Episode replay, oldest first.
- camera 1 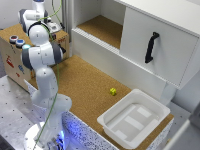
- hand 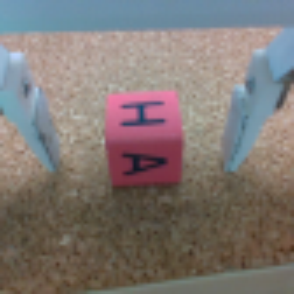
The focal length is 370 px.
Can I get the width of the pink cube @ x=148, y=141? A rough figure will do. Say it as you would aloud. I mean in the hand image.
Three centimetres
